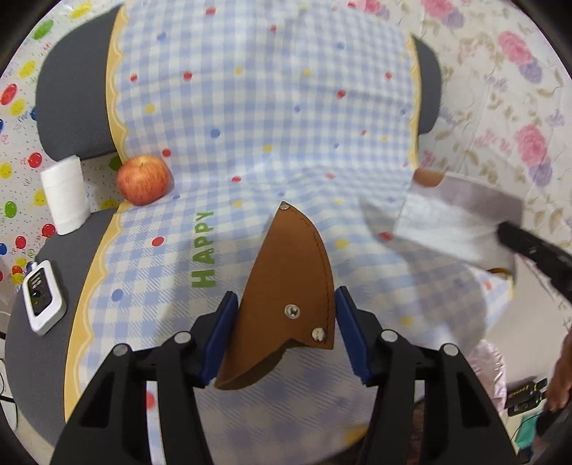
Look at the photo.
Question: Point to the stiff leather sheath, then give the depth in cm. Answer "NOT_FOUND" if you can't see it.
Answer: (286, 286), 11.9 cm

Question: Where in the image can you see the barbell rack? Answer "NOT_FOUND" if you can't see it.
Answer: NOT_FOUND

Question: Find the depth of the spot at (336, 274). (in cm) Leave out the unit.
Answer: 19.7

